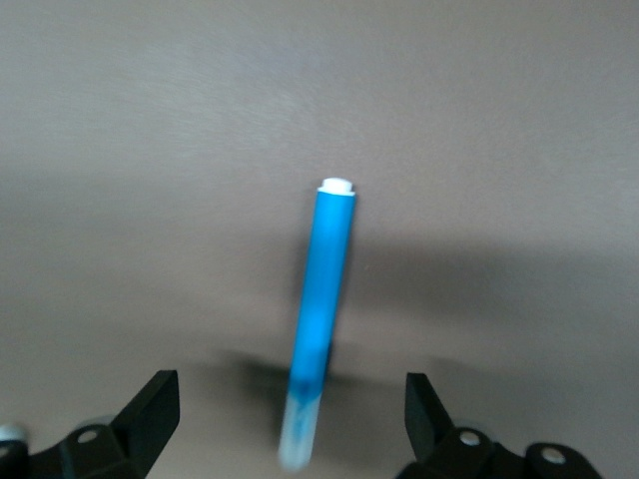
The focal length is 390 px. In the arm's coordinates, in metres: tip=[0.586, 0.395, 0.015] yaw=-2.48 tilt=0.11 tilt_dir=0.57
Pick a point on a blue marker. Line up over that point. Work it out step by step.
Blue marker: at (321, 299)
Going straight down, the gripper lands at: (299, 373)
Offset right in the image ≈ 0.011 m
Offset up in the image ≈ 0.034 m
Image right, in the arm's axes = (cos(yaw), sin(yaw)) = (cos(-2.48), sin(-2.48)) = (-0.789, -0.614)
Image up, in the arm's axes = (-sin(yaw), cos(yaw)) = (0.614, -0.789)
Move = offset right × image right + offset up × image up = 0.011 × (-0.789, -0.614) + 0.034 × (0.614, -0.789) = (0.012, -0.034) m
New position = tip + move = (0.586, 0.395) + (0.012, -0.034) = (0.598, 0.361) m
Distance to move = √(0.012² + (-0.034)²) = 0.036 m
Lined up before moving (within 0.02 m)? 0.036 ≥ 0.02, so no
